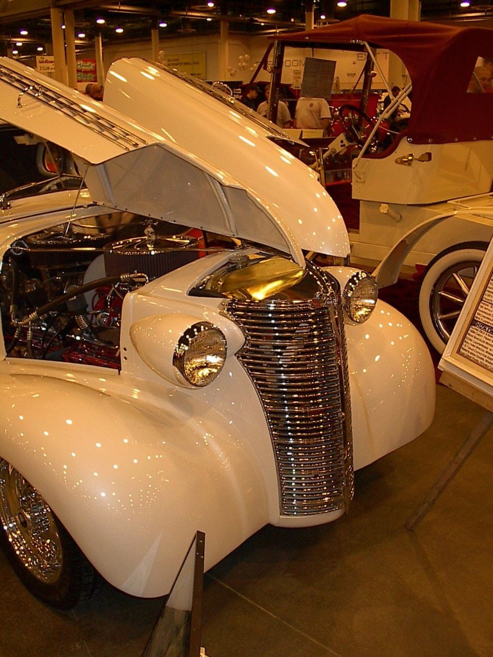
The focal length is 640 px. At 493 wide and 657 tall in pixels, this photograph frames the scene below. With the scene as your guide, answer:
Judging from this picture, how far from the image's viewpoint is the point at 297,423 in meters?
2.34

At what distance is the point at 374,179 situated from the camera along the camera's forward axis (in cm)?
525

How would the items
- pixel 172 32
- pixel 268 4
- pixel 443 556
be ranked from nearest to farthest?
pixel 443 556
pixel 268 4
pixel 172 32

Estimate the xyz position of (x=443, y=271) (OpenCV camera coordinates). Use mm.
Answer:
(1406, -405, 4574)

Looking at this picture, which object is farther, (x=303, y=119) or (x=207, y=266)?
(x=303, y=119)

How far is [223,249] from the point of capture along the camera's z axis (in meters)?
2.86

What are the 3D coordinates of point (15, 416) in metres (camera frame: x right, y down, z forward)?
(-0.81, 0.31, 2.25)

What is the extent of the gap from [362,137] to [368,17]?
1341 mm

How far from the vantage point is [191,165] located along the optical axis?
251 cm

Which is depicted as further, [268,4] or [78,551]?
[268,4]

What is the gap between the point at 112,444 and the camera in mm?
2098

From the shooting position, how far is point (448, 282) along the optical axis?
523cm

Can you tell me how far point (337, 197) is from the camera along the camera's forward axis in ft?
23.0

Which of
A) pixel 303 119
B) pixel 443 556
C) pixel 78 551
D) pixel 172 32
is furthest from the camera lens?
pixel 172 32

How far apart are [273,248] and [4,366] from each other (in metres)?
1.29

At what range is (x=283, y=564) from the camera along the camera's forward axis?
259 centimetres

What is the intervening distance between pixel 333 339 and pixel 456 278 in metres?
2.47

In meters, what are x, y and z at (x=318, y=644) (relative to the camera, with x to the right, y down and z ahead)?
(0.25, 1.09, 2.21)

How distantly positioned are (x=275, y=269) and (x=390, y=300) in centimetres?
301

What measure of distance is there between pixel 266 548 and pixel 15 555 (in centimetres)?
100

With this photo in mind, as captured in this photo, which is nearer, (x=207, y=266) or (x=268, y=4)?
(x=207, y=266)

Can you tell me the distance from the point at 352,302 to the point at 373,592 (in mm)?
1177

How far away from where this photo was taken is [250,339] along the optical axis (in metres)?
2.31
